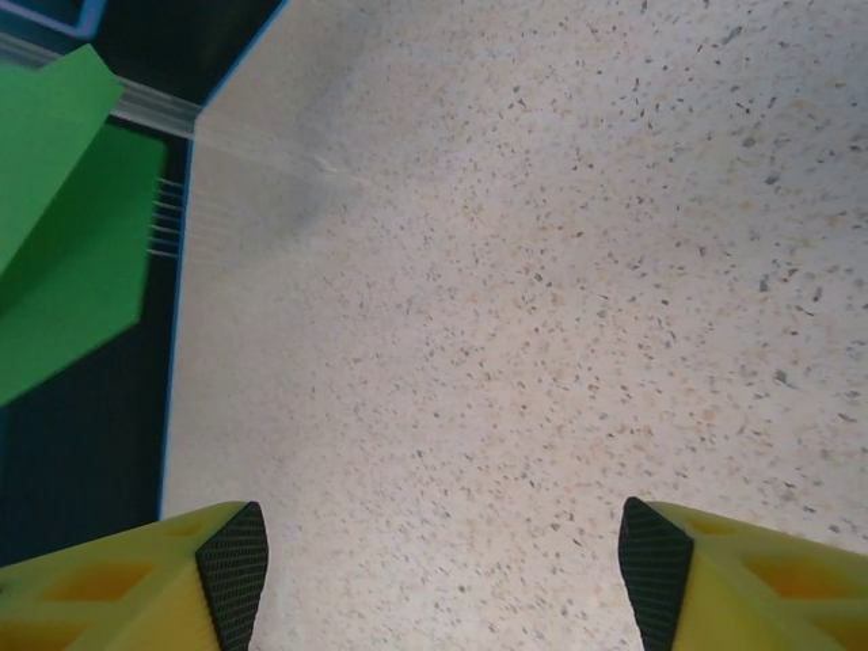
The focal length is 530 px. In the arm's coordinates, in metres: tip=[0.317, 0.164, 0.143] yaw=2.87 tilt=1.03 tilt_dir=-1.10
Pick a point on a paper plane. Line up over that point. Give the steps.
Paper plane: at (61, 231)
Where the gripper would land: (739, 487)
Offset right in the picture ~ -0.209 m
Offset up in the picture ~ 0.114 m
Picture right, in the arm's axes = (cos(yaw), sin(yaw)) = (cos(2.87), sin(2.87)) = (-0.963, 0.268)
Picture up, in the arm's axes = (-sin(yaw), cos(yaw)) = (-0.268, -0.963)
Move = offset right * picture right + offset up * picture up = -0.209 * (-0.963, 0.268) + 0.114 * (-0.268, -0.963) = (0.171, -0.166) m
New position = tip + move = (0.317, 0.164) + (0.171, -0.166) = (0.488, -0.002) m
Length of the move = sqrt(0.171**2 + (-0.166)**2) = 0.238 m
Lined up before the move (within 0.02 m)? 0.238 >= 0.02, so no
